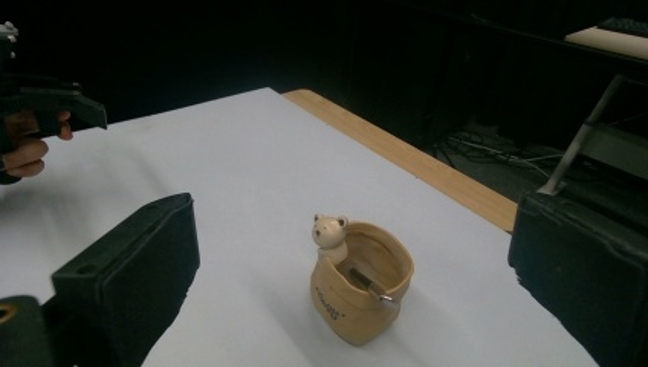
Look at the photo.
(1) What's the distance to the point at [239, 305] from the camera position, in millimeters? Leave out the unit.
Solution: 311
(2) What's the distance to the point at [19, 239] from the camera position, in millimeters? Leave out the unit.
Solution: 351
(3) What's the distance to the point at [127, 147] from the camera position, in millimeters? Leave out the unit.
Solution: 500
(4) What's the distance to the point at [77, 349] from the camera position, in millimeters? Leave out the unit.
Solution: 57
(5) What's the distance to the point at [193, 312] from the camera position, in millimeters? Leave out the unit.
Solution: 300
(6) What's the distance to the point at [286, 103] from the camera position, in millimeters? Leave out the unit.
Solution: 660
